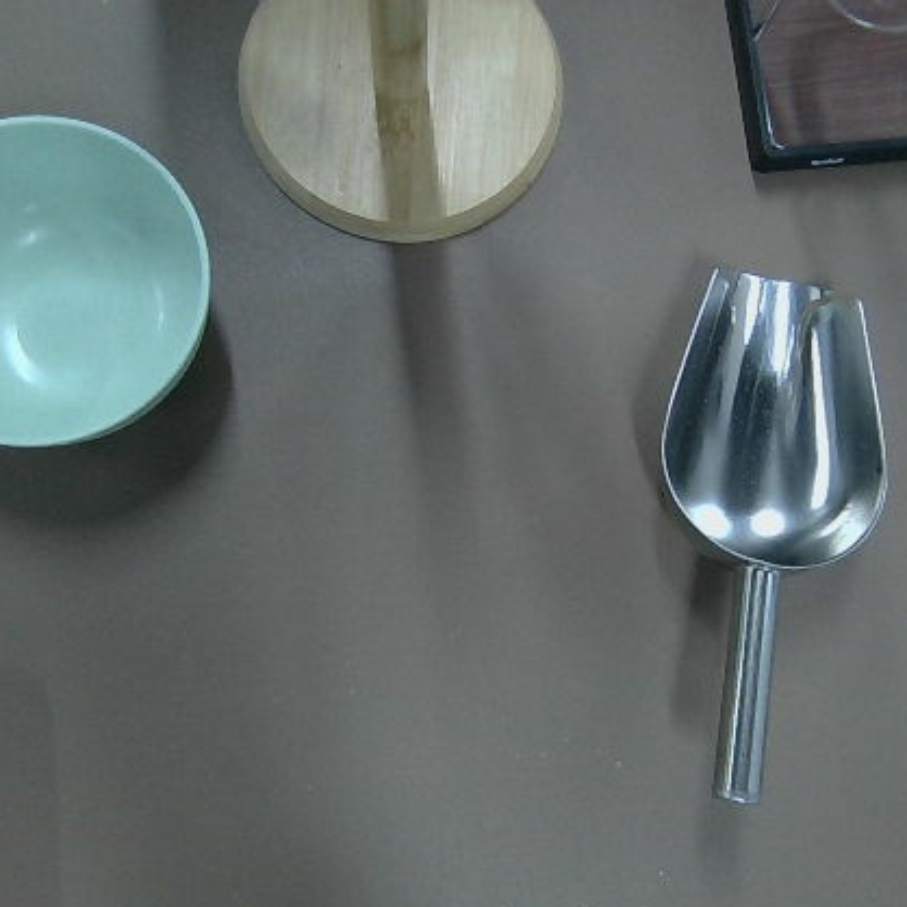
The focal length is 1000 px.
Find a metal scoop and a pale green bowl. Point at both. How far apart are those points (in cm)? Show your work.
Metal scoop: pixel (773, 422), depth: about 44.4 cm
Pale green bowl: pixel (35, 270), depth: about 44.1 cm
Gap across the image: about 33.2 cm
Depth gap = 44.4 - 44.1 = 0.3 cm
Distance = sqrt(gap across the image^2 + depth gap^2) = sqrt(33.2^2 + 0.3^2) = 33.2 cm
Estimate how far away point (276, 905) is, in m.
0.42
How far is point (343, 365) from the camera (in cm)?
45.5
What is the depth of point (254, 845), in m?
0.43
